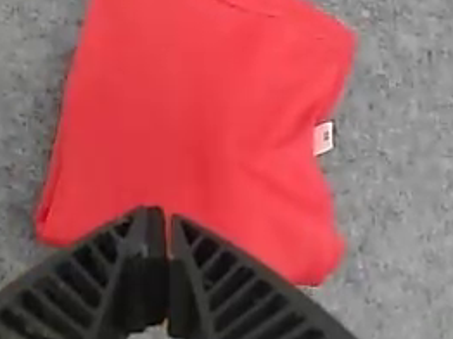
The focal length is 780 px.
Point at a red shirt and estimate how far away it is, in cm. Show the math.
Position in the image: (197, 102)
Opposite edges: (67, 75), (328, 117)
Span in pixels = sqrt((328 - 67)^2 + (117 - 75)^2) = 264 px
Physical span ≈ 12.5 cm
Distance from the camera = focal length * physical span / span in pixels = 780 * 12.5 / 264 = 36.9 cm
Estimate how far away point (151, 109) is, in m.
0.346
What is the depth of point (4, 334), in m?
0.097
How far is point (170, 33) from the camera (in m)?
0.359
